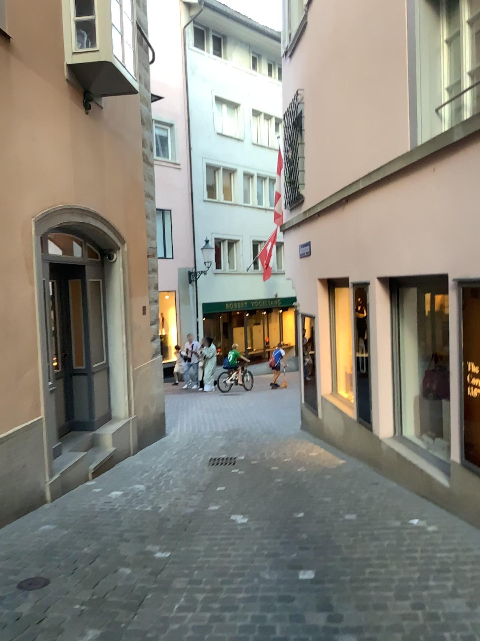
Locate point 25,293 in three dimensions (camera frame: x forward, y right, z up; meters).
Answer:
(4.61, -1.85, 0.18)

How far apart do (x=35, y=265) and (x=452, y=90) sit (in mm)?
3826

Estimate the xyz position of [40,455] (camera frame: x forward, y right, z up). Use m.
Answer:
(4.72, -1.76, -1.26)

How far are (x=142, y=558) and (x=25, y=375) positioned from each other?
1951 millimetres

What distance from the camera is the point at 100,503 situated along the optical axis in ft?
15.9

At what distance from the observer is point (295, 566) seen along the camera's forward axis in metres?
3.36

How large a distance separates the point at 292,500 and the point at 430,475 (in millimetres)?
1252

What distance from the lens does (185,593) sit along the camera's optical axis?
303 cm

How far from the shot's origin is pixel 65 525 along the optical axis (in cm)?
425

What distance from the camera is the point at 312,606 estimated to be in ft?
9.30

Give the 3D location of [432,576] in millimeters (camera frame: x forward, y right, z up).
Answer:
(3109, 1129, -1528)

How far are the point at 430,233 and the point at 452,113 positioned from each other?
0.96m

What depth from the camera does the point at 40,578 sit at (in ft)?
10.7

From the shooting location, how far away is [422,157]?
434 cm

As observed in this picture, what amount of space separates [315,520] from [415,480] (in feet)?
4.07

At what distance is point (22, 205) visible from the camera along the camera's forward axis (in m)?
4.73

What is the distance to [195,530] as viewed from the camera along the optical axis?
161 inches
